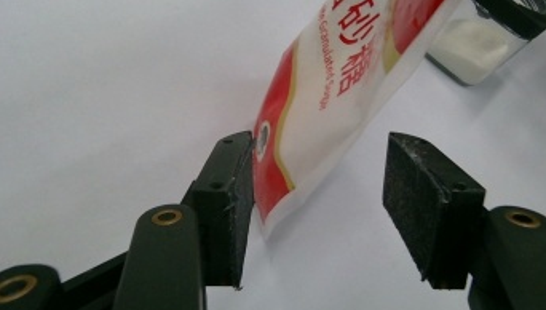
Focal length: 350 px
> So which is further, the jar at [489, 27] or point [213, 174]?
the jar at [489, 27]
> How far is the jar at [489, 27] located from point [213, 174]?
30.1 cm
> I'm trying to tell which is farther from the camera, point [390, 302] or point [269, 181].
point [390, 302]
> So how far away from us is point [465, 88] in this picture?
33.1 cm
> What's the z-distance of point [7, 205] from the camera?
17.3 cm
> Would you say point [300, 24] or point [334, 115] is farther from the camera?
point [300, 24]
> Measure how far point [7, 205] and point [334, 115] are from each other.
16.4 cm
